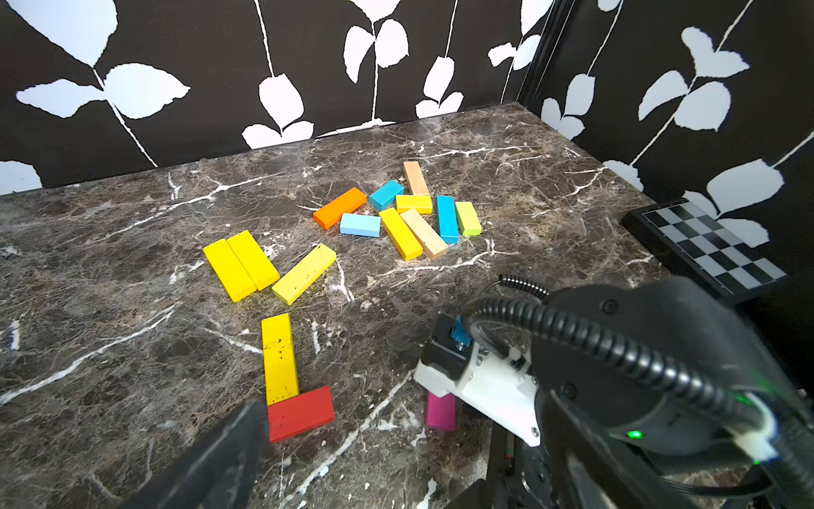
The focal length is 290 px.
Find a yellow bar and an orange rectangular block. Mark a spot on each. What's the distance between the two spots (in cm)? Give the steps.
Yellow bar: at (318, 260), depth ~ 39.1 cm
Orange rectangular block: at (352, 200), depth ~ 47.1 cm
Gap across the image ~ 9.5 cm
Depth gap = 47.1 - 39.1 = 8.0 cm
Straight-line distance = sqrt(gap across the image**2 + depth gap**2) = sqrt(9.5**2 + 8.0**2) = 12.4 cm
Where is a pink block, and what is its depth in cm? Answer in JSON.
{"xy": [439, 405], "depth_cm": 29.2}
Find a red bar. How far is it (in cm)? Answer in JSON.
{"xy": [303, 412], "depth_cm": 27.7}
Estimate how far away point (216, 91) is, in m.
0.49
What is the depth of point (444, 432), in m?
0.29
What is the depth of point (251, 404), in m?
0.09
